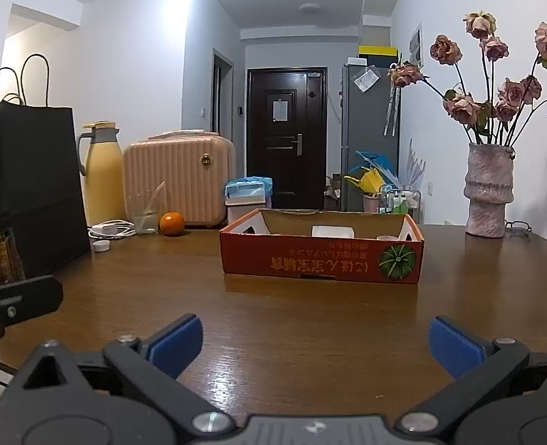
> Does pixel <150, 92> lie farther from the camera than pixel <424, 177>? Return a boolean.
True
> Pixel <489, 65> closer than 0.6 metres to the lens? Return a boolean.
False
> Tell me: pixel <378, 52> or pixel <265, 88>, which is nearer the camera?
Pixel <378, 52>.
